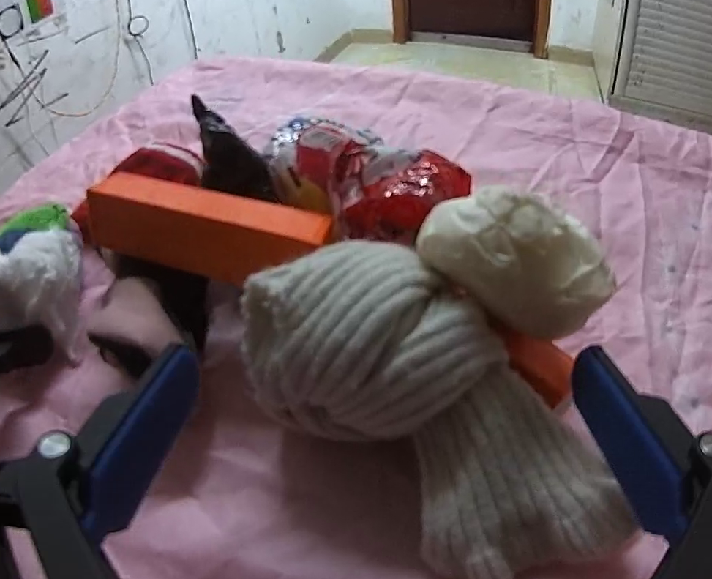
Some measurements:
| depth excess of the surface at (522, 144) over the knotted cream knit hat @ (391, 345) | 14 cm |
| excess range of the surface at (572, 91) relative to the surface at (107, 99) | 79 cm |
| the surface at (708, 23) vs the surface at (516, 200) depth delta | 107 cm |
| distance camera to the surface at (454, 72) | 204 cm |
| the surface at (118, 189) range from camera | 15 cm |
